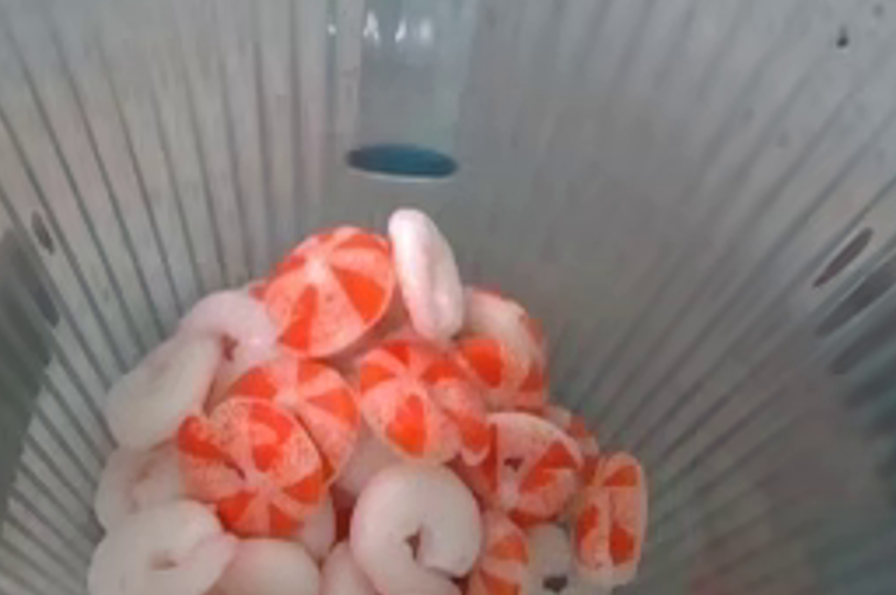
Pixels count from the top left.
how wide the solid seen at (362,526) is? Answer: The breadth of the solid seen at (362,526) is about 0.014 metres.
